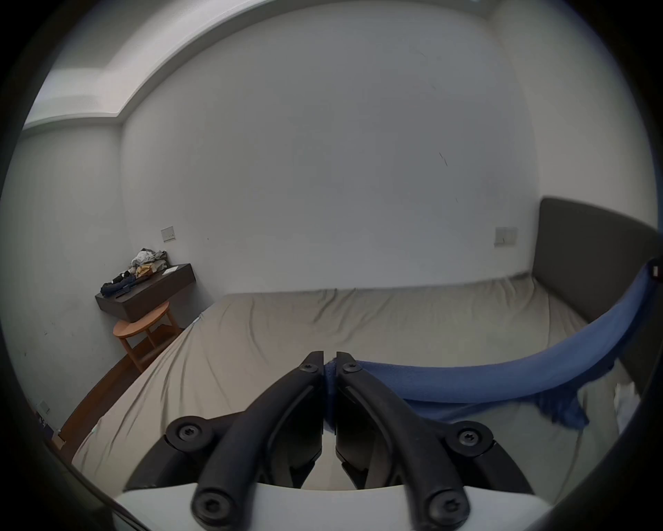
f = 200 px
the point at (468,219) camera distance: 82 centimetres.
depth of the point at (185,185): 98 centimetres.
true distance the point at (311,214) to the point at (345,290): 44 centimetres.
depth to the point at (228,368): 59 centimetres.
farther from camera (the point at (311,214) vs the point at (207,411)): The point at (311,214).
